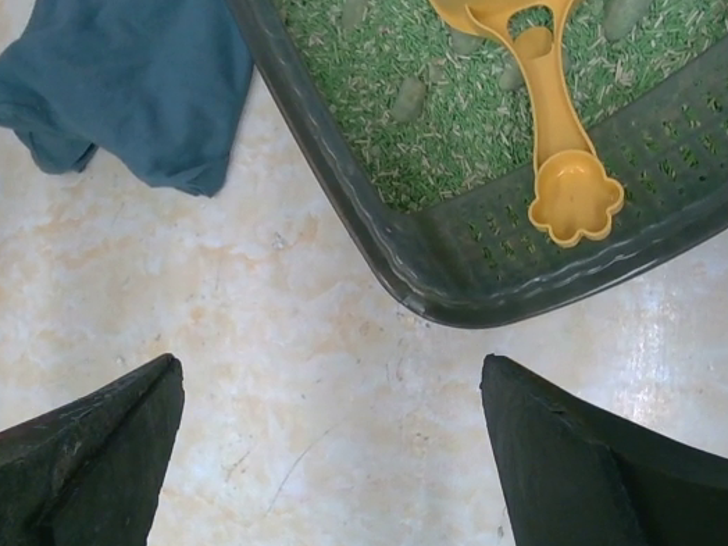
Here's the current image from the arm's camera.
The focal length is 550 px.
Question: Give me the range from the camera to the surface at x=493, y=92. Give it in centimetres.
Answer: From the lens, the surface at x=493, y=92 is about 32.5 cm away.

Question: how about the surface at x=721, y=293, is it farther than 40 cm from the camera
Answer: No.

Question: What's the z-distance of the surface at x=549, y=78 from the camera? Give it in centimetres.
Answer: Seen from the camera, the surface at x=549, y=78 lies at a depth of 27.9 cm.

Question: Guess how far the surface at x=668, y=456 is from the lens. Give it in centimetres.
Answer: Seen from the camera, the surface at x=668, y=456 lies at a depth of 7.9 cm.

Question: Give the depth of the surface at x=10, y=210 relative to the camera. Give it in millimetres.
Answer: The surface at x=10, y=210 has a depth from the camera of 469 mm.

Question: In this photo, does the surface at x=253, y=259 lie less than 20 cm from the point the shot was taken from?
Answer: No.

